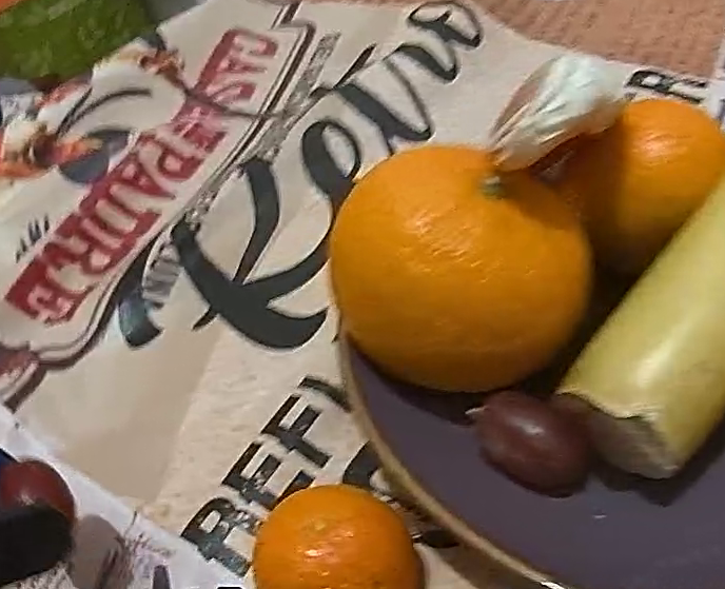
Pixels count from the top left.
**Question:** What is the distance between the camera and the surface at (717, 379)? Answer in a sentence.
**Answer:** Looking through the camera, the surface at (717, 379) is about 5.0 inches away.

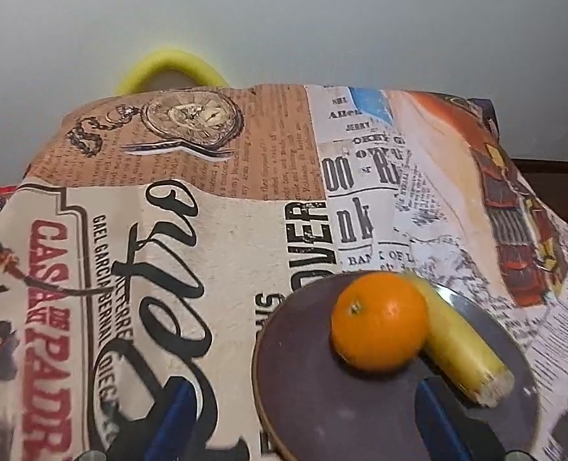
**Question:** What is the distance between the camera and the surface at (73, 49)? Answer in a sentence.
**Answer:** Looking through the camera, the surface at (73, 49) is about 39.0 inches away.

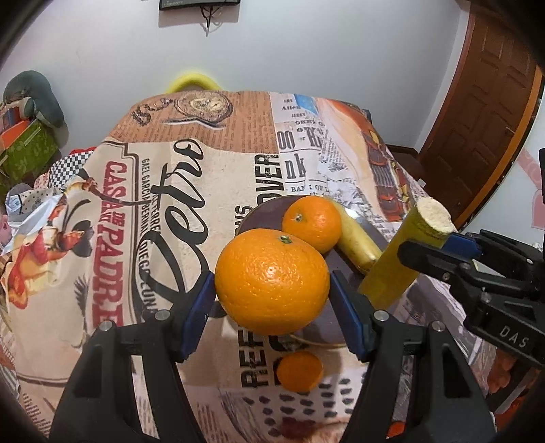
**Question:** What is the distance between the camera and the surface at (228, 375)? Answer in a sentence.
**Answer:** Looking through the camera, the surface at (228, 375) is about 5.4 inches away.

